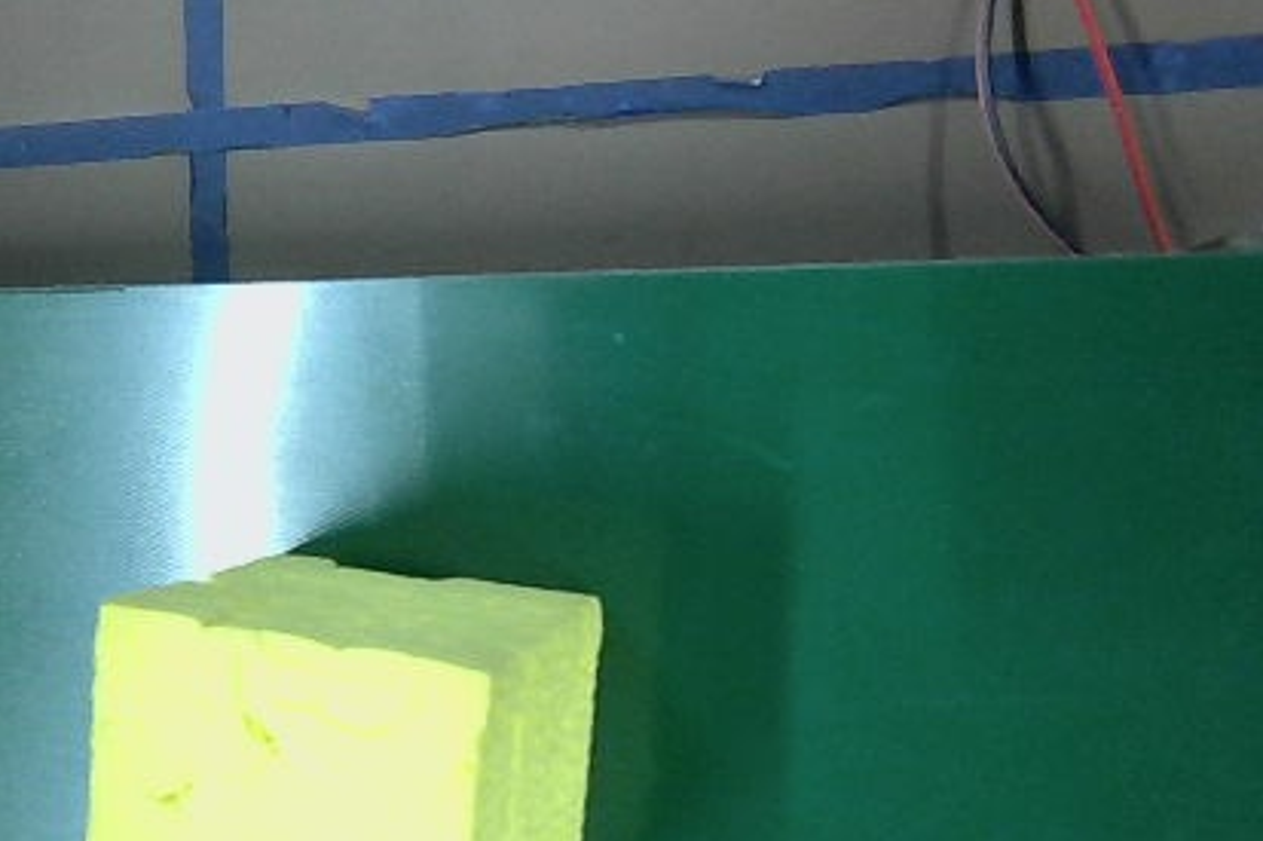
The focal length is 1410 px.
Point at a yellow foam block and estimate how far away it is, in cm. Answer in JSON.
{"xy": [340, 753], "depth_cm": 20.2}
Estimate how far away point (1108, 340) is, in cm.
21.9
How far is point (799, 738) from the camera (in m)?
0.235
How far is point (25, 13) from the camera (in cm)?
34.8
